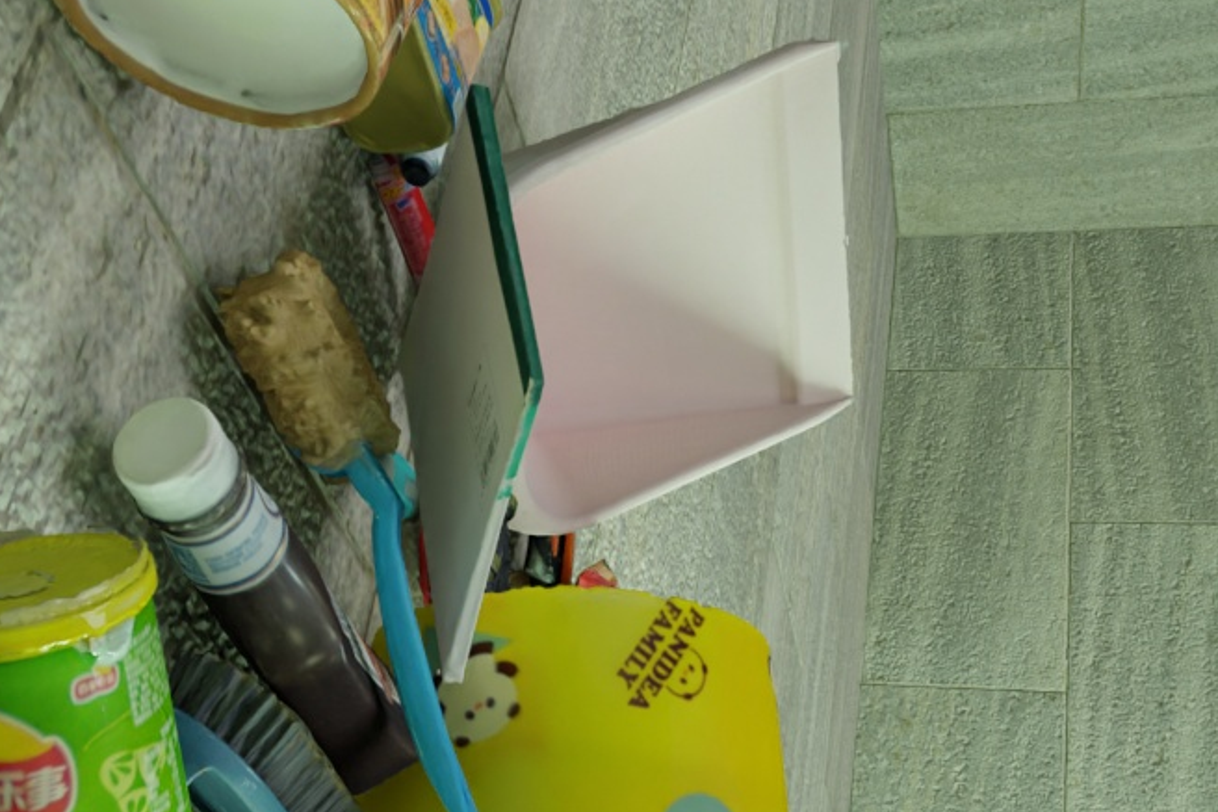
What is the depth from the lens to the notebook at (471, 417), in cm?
68.9
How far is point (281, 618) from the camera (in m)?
0.587
